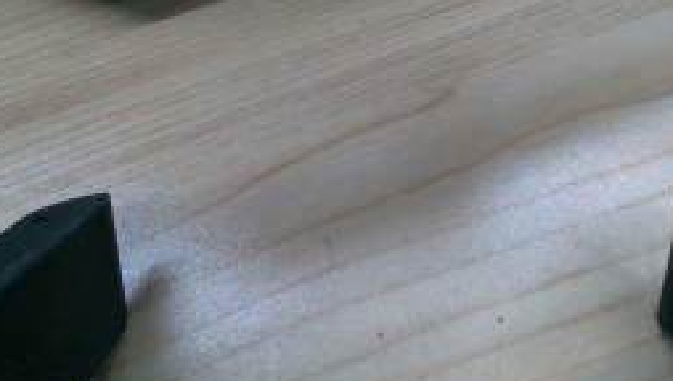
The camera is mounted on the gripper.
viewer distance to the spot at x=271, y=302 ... 0.099 metres.
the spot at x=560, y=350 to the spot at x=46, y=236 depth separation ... 0.028 metres.
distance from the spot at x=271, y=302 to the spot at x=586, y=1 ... 0.097 metres.
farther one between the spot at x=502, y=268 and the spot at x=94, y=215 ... The spot at x=502, y=268.
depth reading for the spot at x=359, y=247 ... 0.103 metres.
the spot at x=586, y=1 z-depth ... 0.129 metres.
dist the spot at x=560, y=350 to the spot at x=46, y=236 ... 0.079 metres.
